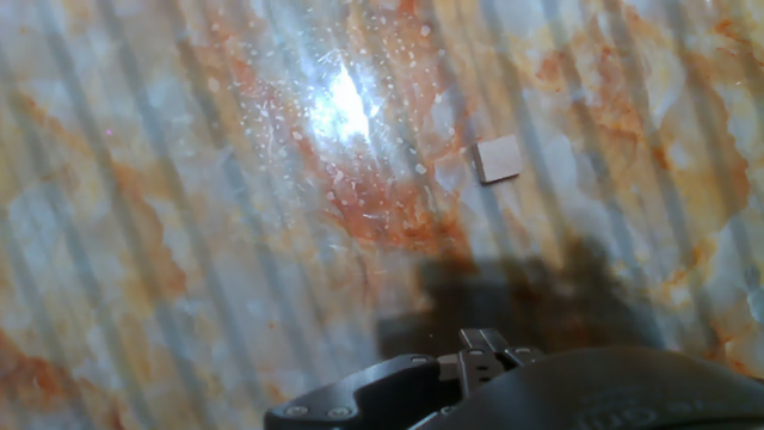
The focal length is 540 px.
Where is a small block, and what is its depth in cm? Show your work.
Position in the image: (499, 160)
Opposite edges: (478, 164), (520, 154)
Apparent span = √((520 − 478)² + (164 − 154)²) = 43 px
Real span ≈ 3.1 cm
Depth = focal length × real span / apparent span = 540 × 3.1 / 43 = 38.9 cm
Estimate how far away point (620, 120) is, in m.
0.424
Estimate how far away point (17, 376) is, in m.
0.426
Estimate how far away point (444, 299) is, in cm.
43.2
